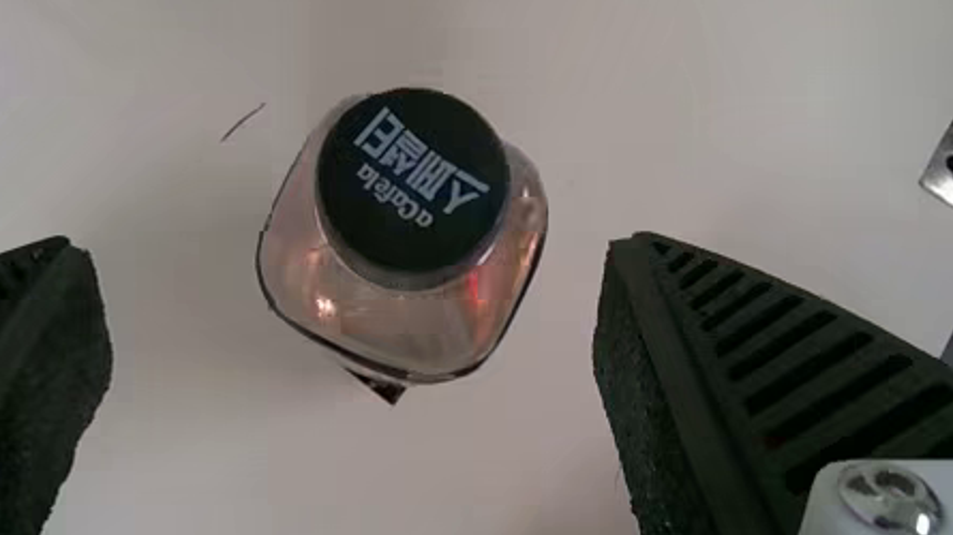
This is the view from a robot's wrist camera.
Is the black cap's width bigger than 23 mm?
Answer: Yes
